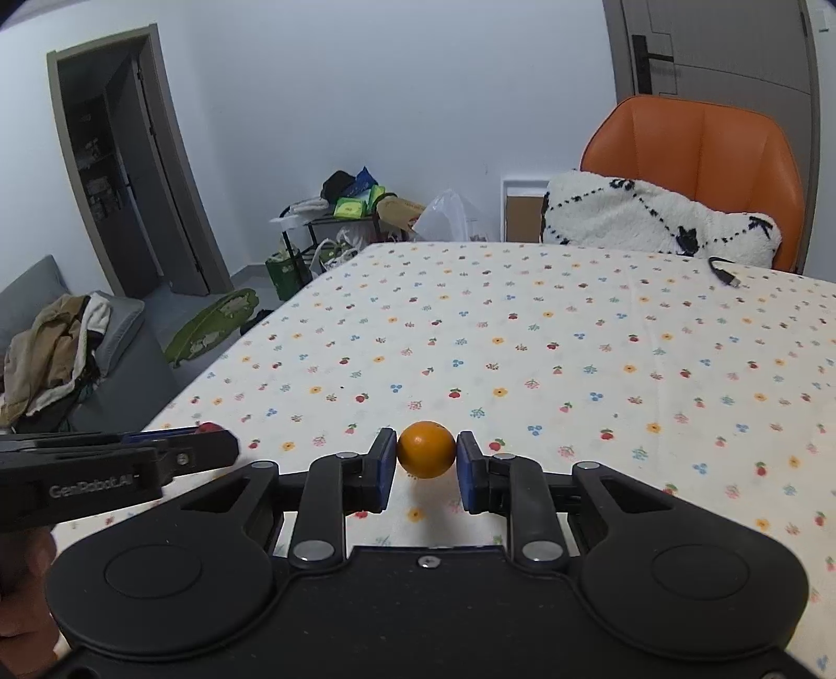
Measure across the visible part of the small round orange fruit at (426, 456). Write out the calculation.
True span ≈ 2.1 cm
Opposite edges: (426, 421), (426, 478)
Apparent span = 478 - 421 = 57 px
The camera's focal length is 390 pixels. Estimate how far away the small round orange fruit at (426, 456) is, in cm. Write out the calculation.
Distance from the camera = focal length * true span / apparent span = 390 * 2.1 / 57 = 14.4 cm
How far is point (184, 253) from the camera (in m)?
2.422
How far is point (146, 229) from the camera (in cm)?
250.5
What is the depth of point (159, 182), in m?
2.088
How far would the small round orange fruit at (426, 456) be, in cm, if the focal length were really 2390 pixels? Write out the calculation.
Distance from the camera = focal length * true span / apparent span = 2390 * 2.1 / 57 = 88.1 cm
